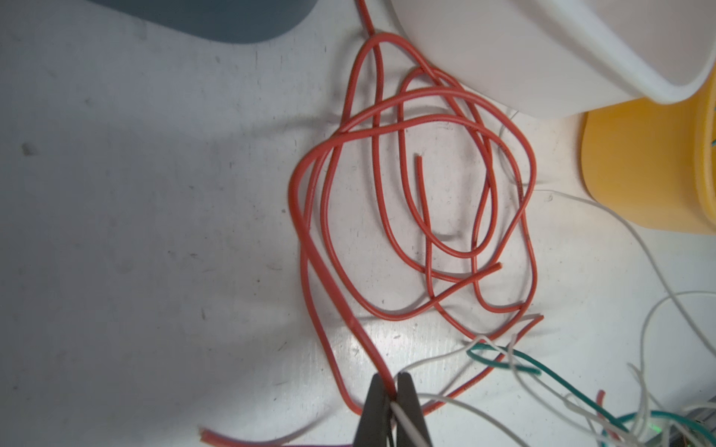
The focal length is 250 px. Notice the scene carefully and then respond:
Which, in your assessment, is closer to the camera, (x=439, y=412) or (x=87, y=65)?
(x=87, y=65)

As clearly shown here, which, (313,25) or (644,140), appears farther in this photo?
(644,140)

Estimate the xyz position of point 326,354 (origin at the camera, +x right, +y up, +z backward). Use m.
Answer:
(-0.026, -0.052, -0.119)

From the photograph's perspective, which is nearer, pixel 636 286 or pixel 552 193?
pixel 552 193

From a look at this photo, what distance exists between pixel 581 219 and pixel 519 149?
8.8cm

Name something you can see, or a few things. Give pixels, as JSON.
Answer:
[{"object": "red cable", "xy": [335, 294]}]

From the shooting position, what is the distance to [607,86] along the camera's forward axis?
0.102 meters

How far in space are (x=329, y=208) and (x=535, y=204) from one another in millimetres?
146

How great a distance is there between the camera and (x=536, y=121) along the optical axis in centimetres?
16.7

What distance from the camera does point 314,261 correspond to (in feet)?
0.341

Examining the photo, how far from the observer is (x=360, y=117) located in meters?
0.109

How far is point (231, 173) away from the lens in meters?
0.094

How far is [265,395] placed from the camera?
107 mm

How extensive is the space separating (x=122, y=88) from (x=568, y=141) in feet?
0.802

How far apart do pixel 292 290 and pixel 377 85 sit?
95 millimetres

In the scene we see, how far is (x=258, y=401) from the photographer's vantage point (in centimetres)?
10.6

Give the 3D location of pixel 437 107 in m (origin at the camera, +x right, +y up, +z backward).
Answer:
(0.031, 0.066, -0.134)

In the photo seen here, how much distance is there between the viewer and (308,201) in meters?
0.107
